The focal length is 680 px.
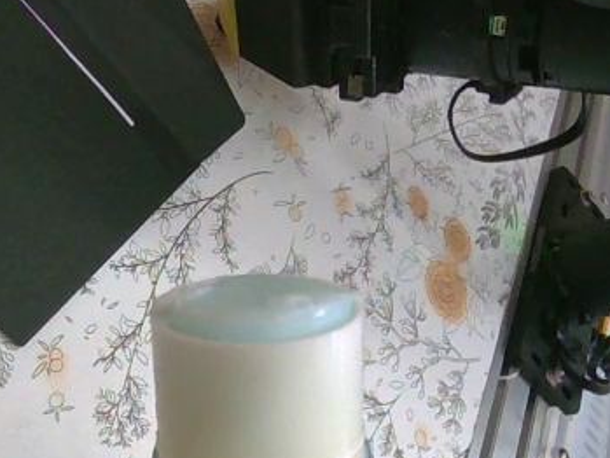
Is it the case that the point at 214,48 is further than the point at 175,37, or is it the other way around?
the point at 214,48

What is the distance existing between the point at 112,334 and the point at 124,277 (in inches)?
0.99

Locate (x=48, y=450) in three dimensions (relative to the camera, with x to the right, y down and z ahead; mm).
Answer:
(-91, 78, 230)

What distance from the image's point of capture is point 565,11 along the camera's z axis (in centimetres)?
24.9

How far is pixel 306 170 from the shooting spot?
0.370 meters

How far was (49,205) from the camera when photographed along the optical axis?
0.260 metres

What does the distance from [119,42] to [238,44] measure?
55 mm

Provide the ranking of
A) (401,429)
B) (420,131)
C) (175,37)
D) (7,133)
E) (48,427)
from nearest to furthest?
(48,427) < (7,133) < (175,37) < (401,429) < (420,131)

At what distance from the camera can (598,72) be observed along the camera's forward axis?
25.5 centimetres

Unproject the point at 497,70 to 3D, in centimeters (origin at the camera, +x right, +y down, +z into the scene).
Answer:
(7.3, -6.0, 27.1)

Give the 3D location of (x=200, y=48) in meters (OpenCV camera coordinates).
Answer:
(-0.049, -0.084, 0.317)

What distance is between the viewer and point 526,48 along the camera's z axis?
0.863ft

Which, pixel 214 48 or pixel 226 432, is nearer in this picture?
pixel 226 432

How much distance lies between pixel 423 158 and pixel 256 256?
168 mm

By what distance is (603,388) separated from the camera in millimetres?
483

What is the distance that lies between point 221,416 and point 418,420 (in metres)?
0.313

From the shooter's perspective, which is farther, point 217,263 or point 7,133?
point 217,263

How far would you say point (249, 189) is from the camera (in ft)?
1.107

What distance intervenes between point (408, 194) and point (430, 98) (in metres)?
0.090

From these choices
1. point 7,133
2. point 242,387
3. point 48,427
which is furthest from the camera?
point 7,133

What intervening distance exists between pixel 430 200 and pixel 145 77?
8.06 inches

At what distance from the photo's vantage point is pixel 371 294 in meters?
0.371

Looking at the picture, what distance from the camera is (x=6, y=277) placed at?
0.239 metres
